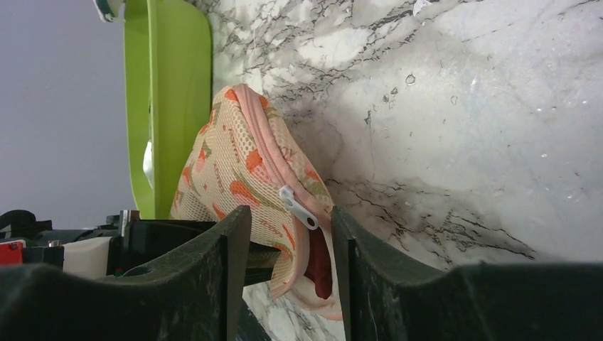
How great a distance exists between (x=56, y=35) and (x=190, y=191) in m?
0.64

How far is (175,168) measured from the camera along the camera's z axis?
39.7 cm

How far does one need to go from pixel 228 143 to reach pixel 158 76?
0.702ft

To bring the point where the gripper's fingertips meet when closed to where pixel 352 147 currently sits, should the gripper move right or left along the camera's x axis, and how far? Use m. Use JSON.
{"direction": "right", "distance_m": 0.039}

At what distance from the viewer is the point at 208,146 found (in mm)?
234

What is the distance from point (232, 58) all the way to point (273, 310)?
28.3 centimetres

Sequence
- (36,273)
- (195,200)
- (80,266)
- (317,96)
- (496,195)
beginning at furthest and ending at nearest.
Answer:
(195,200)
(317,96)
(80,266)
(496,195)
(36,273)

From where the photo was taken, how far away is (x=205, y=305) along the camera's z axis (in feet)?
0.25

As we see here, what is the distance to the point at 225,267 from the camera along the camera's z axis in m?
0.10

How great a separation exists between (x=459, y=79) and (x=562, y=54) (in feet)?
0.13

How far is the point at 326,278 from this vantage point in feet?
0.62

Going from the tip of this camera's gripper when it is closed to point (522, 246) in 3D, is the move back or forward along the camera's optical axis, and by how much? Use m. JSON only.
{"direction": "back", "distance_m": 0.021}

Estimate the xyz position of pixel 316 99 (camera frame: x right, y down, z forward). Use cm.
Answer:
(0.9, -5.6, 23.5)

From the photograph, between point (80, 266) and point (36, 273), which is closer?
point (36, 273)

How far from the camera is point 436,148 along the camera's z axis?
157 mm

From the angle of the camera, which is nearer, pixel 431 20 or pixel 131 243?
pixel 431 20

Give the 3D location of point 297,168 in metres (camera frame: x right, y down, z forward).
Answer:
(-0.004, -0.003, 0.173)

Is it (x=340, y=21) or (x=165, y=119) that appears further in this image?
(x=165, y=119)

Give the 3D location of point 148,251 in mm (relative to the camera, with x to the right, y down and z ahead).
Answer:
(-104, 53, 205)

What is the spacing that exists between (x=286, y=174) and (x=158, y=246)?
112mm

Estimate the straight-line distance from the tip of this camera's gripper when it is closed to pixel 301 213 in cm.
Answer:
1.9

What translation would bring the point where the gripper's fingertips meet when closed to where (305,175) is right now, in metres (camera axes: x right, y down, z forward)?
(0.008, -0.017, 0.023)

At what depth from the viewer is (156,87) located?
0.36 meters

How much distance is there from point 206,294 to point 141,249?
15.3 centimetres

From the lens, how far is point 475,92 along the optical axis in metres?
0.14

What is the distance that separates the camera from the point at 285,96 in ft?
0.89

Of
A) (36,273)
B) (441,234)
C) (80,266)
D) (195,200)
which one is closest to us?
(36,273)
